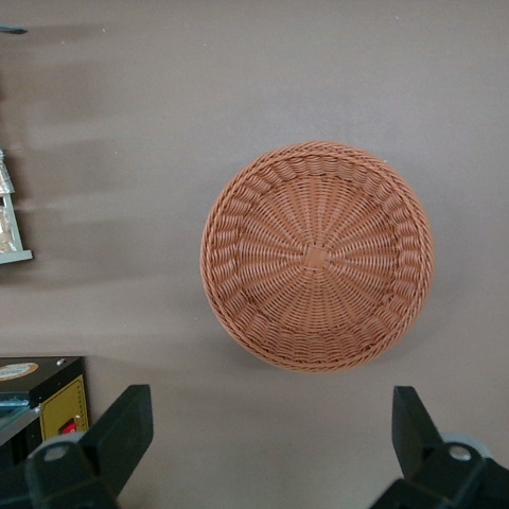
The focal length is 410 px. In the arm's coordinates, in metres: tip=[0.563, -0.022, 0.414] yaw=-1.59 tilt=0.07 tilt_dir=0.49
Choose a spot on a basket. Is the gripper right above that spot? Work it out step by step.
Basket: at (316, 257)
Where the gripper would land: (306, 268)
Gap right in the picture ≈ 0.014 m
Gap up in the picture ≈ 0.015 m
Picture right, in the arm's axes = (cos(yaw), sin(yaw)) = (cos(-1.59), sin(-1.59)) = (-0.019, -1.000)
Picture up, in the arm's axes = (-sin(yaw), cos(yaw)) = (1.000, -0.019)
Move = gap right × picture right + gap up × picture up = 0.014 × (-0.019, -1.000) + 0.015 × (1.000, -0.019) = (0.015, -0.014) m
Target = tip + move = (0.563, -0.022) + (0.015, -0.014) = (0.578, -0.036) m
Length of the move = √(0.015² + (-0.014)²) = 0.021 m
Lined up (within 0.02 m)? 0.021 ≥ 0.02, so no
